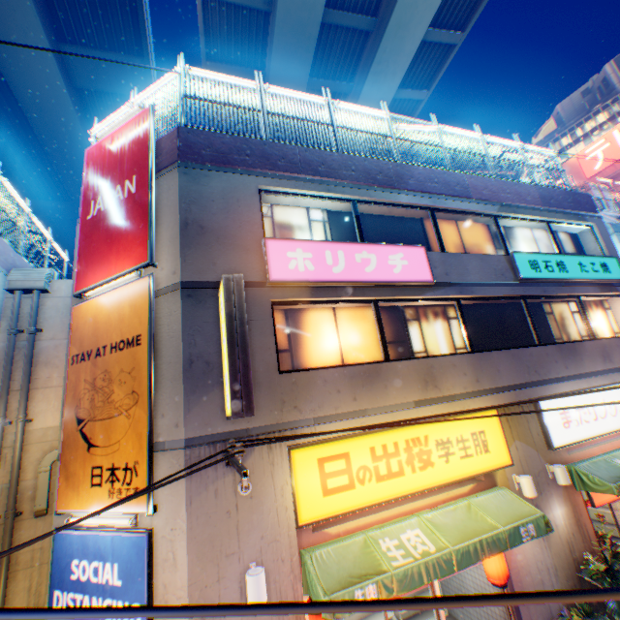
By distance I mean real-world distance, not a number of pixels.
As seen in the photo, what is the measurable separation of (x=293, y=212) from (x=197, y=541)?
7.46 m

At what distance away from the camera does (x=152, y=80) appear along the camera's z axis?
18.6m

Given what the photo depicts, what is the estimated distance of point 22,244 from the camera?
469 inches

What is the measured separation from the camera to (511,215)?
35.9 ft

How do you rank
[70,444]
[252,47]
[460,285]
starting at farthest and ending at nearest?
[252,47] → [460,285] → [70,444]

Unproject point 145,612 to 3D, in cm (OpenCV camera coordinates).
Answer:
(-70, 128, 131)

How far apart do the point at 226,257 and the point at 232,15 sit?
15.9 metres

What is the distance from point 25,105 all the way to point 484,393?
86.7ft

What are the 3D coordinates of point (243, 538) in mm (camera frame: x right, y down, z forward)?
(-1128, 3878, 5270)

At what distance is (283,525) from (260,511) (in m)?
0.50

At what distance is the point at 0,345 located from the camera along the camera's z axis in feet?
32.7

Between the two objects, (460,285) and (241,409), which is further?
(460,285)

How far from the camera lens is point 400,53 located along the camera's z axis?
16.5m

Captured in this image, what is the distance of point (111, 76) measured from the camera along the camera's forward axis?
17922 mm

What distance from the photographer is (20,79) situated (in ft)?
53.3

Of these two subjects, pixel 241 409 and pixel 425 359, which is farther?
pixel 425 359

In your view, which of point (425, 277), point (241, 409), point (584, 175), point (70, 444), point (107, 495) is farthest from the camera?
point (584, 175)

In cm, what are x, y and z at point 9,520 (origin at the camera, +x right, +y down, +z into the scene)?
(-827, 579, 852)

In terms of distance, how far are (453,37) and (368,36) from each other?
16.2 feet

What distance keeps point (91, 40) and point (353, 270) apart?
20403 mm

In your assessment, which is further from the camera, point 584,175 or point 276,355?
point 584,175

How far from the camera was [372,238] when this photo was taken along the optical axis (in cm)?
925

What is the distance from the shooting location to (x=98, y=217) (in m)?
7.74
